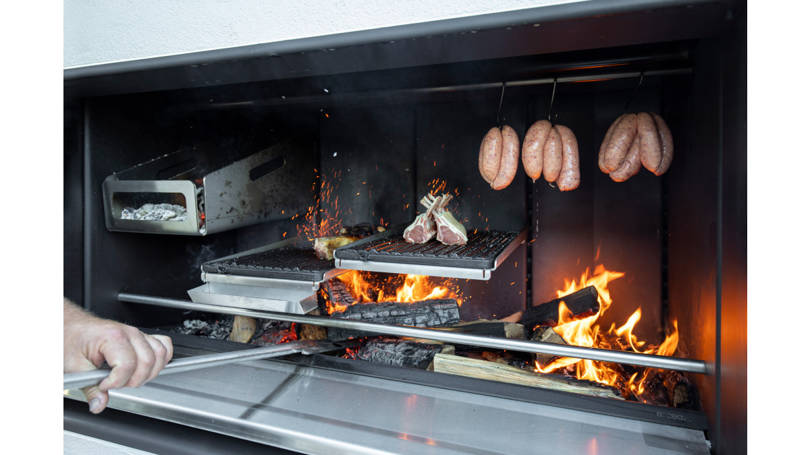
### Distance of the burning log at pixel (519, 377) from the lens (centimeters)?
around 106.5 cm

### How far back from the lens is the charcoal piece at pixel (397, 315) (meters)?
around 1.253 m

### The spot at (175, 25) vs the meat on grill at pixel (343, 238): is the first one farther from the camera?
nope

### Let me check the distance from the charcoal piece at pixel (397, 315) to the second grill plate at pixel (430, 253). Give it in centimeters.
around 23.9 cm

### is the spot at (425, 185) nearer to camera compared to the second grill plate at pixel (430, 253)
nope

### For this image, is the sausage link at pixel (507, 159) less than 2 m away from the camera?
yep

